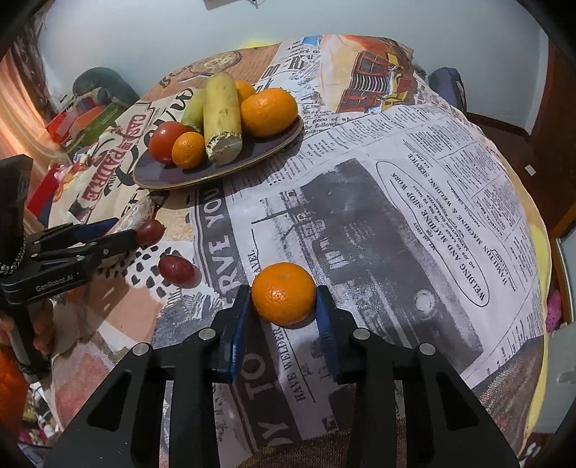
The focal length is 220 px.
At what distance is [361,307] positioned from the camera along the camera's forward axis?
11.3cm

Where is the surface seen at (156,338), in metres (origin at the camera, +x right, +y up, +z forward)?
(-0.083, -0.066, 0.120)

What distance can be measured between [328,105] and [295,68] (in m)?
0.16

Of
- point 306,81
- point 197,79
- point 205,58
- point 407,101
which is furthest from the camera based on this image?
point 205,58

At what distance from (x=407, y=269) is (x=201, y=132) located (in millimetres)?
244

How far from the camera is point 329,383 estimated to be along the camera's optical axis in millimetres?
95

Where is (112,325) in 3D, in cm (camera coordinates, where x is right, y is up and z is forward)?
(-13.2, -6.8, 12.7)

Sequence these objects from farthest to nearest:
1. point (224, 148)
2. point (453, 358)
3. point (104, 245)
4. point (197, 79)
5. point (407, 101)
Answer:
point (197, 79) > point (407, 101) > point (224, 148) > point (104, 245) > point (453, 358)

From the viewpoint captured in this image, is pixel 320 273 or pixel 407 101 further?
pixel 407 101

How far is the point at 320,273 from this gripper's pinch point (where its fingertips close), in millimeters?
27

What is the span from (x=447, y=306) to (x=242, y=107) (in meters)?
0.24

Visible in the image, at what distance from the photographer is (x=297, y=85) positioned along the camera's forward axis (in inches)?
10.96

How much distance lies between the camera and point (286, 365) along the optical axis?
0.11 metres

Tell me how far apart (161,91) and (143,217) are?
427mm

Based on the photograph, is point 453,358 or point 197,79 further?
point 197,79

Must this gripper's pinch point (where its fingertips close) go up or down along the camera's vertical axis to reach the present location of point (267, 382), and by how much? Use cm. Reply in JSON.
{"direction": "down", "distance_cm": 4.1}

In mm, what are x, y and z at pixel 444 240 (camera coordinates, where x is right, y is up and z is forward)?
(108, -1, 119)

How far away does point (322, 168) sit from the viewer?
17.2 centimetres

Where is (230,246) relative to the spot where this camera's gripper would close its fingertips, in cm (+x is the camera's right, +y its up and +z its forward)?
(-3.6, 3.1, 2.1)

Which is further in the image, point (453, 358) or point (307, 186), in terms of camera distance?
point (307, 186)

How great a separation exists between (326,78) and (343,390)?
14.26 inches

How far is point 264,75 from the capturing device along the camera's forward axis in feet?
1.11

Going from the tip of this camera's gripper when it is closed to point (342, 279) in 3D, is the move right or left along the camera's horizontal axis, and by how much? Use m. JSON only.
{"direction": "right", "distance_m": 0.035}

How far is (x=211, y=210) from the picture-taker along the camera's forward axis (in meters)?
0.17

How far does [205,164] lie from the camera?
0.20 m

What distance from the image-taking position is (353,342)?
0.235 ft

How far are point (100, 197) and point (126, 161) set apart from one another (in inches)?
2.79
